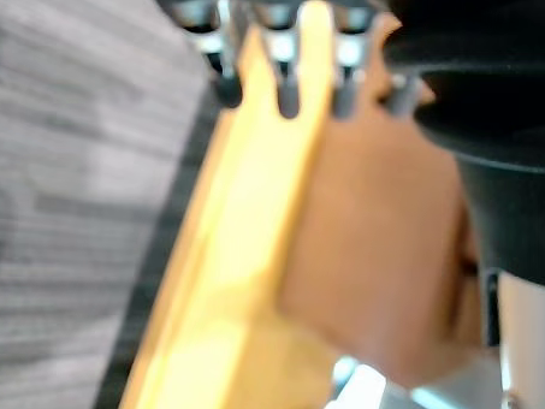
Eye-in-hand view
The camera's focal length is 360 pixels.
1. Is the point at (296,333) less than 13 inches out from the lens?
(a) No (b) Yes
(a) No
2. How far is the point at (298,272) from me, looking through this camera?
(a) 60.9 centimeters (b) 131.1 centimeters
(a) 60.9 centimeters
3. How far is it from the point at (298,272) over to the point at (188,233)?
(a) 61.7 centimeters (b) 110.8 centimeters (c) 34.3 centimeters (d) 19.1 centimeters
(d) 19.1 centimeters
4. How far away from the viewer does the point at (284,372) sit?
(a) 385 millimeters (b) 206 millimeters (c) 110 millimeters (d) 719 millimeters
(d) 719 millimeters
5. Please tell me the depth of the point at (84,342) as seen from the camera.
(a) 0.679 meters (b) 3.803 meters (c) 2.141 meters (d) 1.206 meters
(a) 0.679 meters
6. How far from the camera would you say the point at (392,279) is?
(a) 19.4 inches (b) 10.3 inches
(a) 19.4 inches
